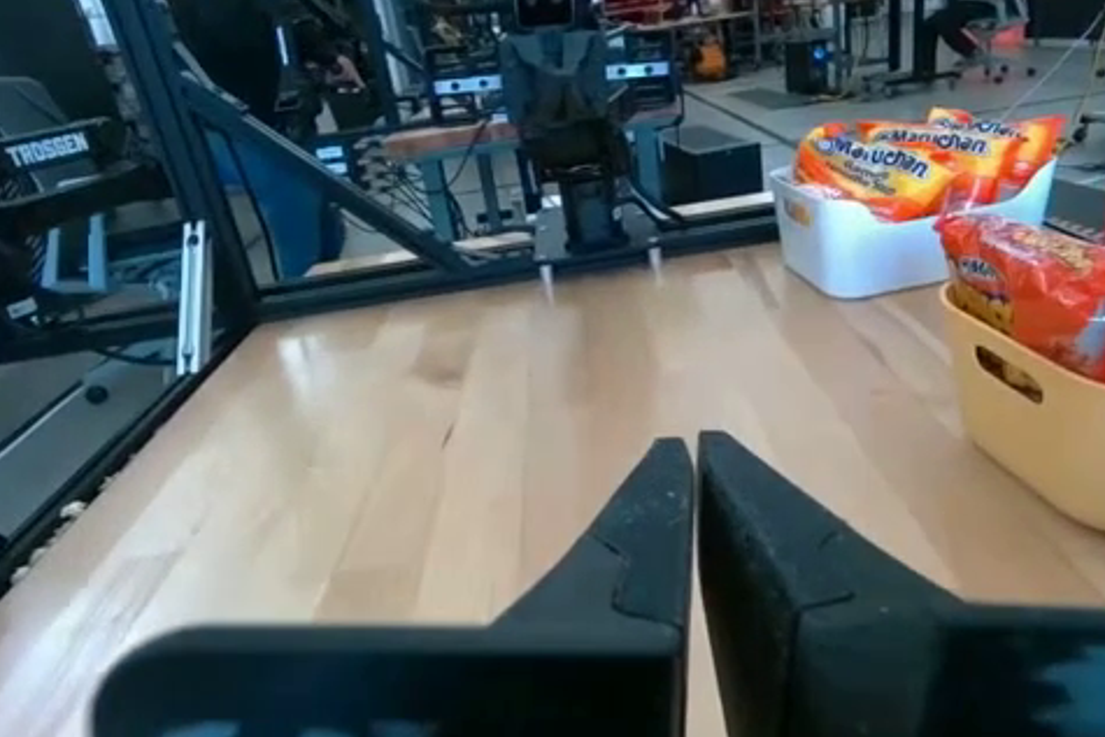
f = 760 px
1. For a time-of-flight sensor at the lens, would the orange-yellow packet near (x=885, y=177) or the orange Maruchan packet near (x=1052, y=287) return its echo earlier? Pick the orange Maruchan packet near (x=1052, y=287) or the orange-yellow packet near (x=885, y=177).
1: the orange Maruchan packet
2: the orange-yellow packet
1
2. Applying a synthetic depth-of-field filter focused right near the lens, which would lose less detail, the orange-yellow packet near (x=885, y=177) or the orange Maruchan packet near (x=1052, y=287)?
1: the orange-yellow packet
2: the orange Maruchan packet
2
3. If each half of the frame held a separate inventory, which half's inventory, left or right, would be missing the orange Maruchan packet near (x=1052, y=287)?
1: left
2: right
1
